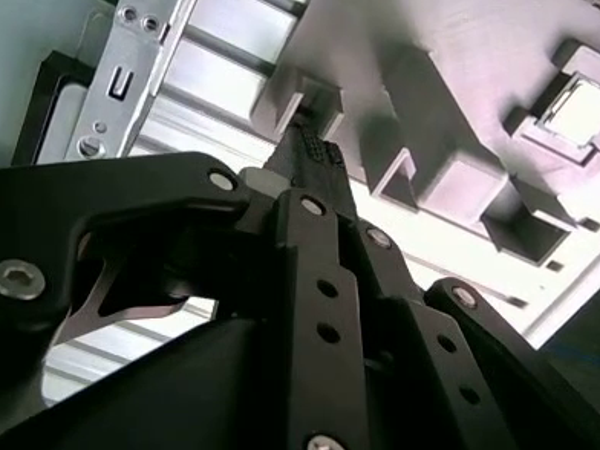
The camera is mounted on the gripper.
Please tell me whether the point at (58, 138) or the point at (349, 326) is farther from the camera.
The point at (58, 138).

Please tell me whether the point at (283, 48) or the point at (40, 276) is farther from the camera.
The point at (283, 48).

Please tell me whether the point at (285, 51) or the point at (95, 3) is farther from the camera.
The point at (285, 51).

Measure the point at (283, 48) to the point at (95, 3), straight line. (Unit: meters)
0.180 m.

